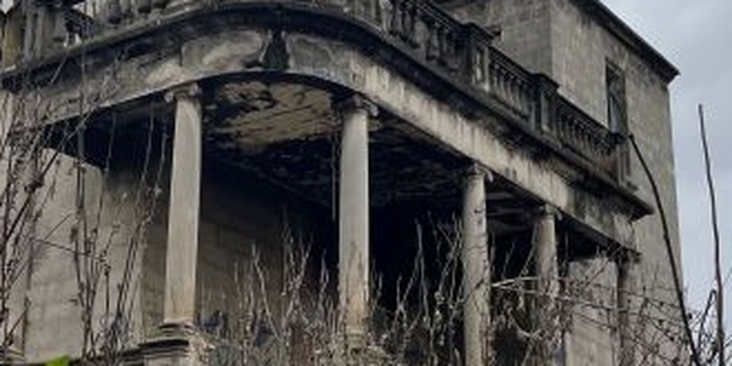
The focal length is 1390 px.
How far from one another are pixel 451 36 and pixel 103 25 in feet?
12.8

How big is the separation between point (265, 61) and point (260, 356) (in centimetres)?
537

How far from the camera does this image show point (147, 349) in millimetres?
11376

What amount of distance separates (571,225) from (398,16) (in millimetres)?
3906

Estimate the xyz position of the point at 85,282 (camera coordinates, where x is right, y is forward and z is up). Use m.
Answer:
(-1.09, 5.33, -0.39)

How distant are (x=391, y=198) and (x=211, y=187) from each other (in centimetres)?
216

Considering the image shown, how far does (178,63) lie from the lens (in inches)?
512

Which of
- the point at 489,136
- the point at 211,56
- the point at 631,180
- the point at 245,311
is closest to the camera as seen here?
the point at 245,311

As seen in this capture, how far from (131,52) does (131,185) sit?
211 cm

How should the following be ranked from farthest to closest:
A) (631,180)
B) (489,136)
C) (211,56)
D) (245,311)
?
(631,180) > (489,136) > (211,56) > (245,311)

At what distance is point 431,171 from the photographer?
50.4 ft

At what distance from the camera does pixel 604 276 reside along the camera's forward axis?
1907 centimetres

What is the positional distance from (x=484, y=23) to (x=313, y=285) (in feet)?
19.0

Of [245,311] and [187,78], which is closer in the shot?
[245,311]

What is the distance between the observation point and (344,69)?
13.1 m

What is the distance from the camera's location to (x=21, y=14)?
54.0ft

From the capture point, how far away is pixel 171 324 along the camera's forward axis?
11.6m

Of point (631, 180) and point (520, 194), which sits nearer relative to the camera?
point (520, 194)

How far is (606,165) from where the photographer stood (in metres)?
18.1

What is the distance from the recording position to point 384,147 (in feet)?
48.1

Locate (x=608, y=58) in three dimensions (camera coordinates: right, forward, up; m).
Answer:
(3.67, 21.70, 1.89)

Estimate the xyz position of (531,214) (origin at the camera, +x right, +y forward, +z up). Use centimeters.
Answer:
(188, 1624, -36)

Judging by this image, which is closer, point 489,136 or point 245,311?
point 245,311
